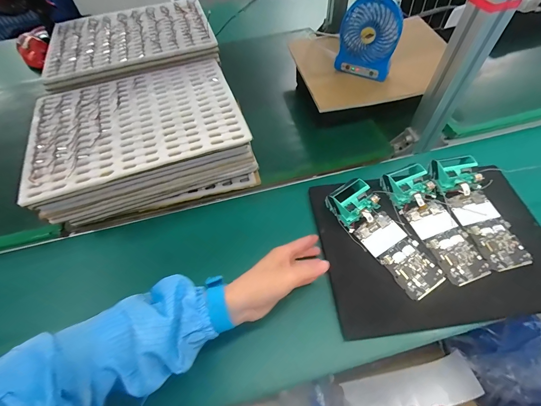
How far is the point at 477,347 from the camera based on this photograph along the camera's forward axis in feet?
2.111

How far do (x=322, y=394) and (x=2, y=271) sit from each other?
0.554m

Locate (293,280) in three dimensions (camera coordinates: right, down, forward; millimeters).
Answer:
(26, 91, 332)

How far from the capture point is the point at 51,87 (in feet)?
1.657

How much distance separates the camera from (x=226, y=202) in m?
0.502

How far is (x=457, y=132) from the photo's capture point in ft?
1.822

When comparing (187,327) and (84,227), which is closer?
(187,327)

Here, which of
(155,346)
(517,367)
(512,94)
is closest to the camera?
(155,346)

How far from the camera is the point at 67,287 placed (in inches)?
17.83

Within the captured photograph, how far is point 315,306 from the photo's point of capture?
40.4 centimetres

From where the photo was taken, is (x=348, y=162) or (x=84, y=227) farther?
(x=348, y=162)

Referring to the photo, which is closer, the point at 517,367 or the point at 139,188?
the point at 139,188

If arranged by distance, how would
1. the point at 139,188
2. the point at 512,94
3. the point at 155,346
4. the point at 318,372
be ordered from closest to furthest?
the point at 155,346
the point at 318,372
the point at 139,188
the point at 512,94

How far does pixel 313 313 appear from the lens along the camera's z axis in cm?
40.0

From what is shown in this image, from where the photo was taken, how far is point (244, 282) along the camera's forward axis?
327 mm

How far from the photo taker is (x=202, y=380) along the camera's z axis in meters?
0.367

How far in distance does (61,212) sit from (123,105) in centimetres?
18.6

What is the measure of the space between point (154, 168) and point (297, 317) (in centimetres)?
29.1

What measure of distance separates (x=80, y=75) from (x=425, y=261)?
2.141ft

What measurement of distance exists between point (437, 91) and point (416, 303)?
0.324 m

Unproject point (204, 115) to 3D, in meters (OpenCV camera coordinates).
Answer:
(-0.102, -0.135, 0.440)

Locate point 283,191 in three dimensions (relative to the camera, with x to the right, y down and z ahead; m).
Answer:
(0.023, -0.021, 0.505)

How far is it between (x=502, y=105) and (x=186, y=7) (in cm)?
69.1
